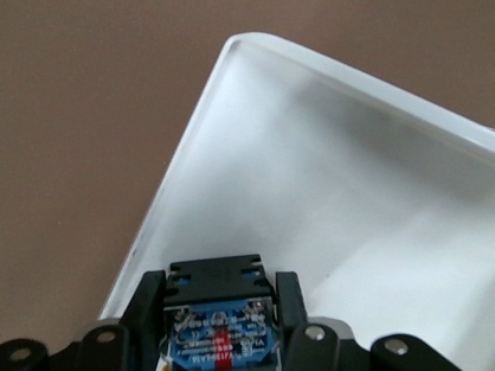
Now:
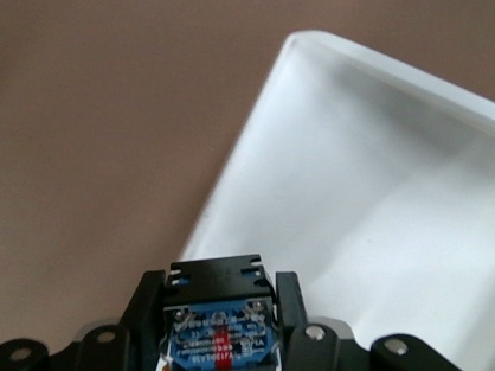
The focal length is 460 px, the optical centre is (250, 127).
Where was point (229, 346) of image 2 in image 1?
moved
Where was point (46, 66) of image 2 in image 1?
out of view
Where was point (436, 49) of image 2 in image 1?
[402, 54]
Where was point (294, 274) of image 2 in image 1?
on the gripper
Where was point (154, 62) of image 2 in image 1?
[98, 68]
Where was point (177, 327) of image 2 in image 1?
moved
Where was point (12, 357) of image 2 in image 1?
on the gripper
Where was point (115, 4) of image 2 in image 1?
[53, 4]
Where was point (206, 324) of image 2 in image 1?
moved
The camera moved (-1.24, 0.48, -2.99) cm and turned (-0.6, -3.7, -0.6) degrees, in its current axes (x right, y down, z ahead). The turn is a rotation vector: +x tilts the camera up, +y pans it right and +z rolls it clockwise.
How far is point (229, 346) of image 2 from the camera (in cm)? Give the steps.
Match in image 1: it moved, so can't triangulate
Depth ≈ 13.6 cm
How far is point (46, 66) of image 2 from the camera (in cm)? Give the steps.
Match in image 1: out of view, so can't triangulate
Depth ≈ 37.6 cm
